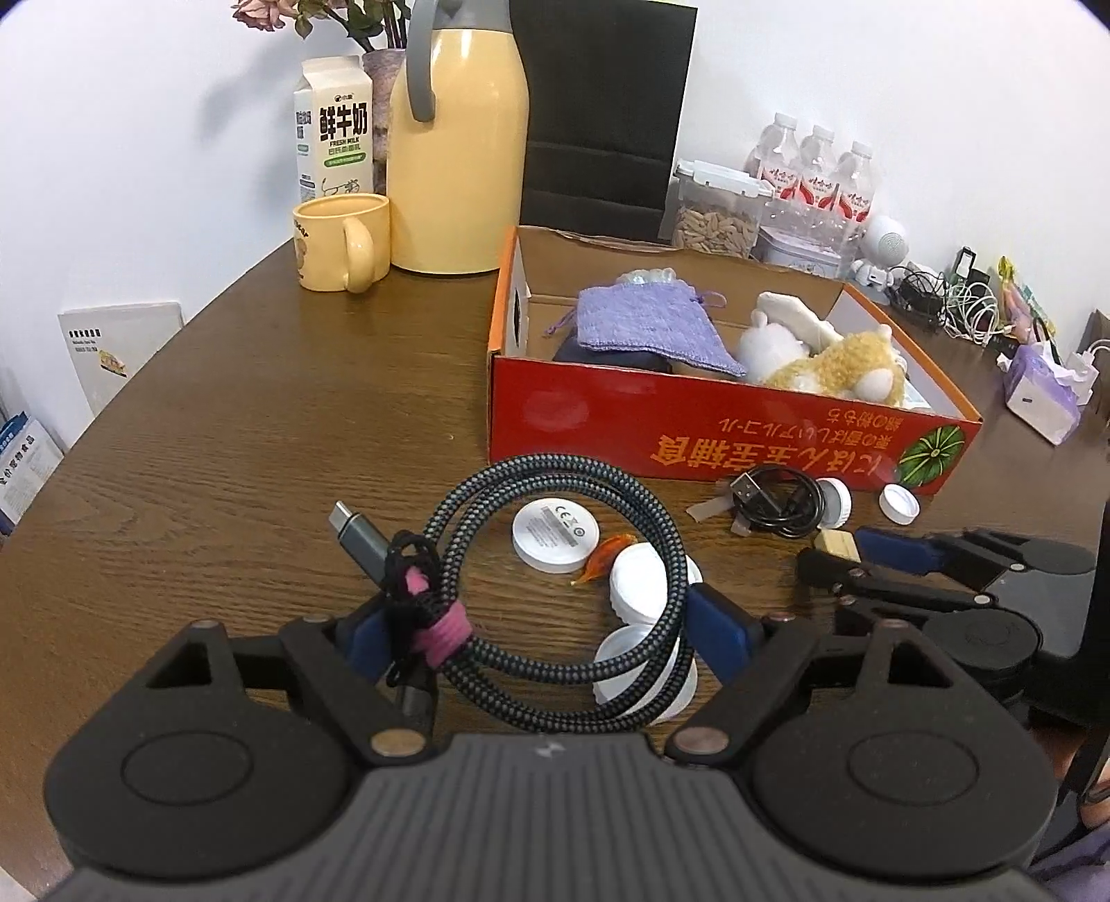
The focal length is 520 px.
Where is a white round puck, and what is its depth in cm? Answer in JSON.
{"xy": [556, 533], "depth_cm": 23.9}
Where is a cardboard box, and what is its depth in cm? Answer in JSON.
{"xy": [653, 424], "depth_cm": 25.8}
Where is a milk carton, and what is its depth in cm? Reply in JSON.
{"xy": [333, 98], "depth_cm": 41.5}
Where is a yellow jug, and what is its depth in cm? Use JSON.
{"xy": [460, 92], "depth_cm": 36.2}
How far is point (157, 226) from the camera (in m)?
0.644
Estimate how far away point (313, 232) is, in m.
0.396
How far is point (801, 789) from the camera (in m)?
0.046
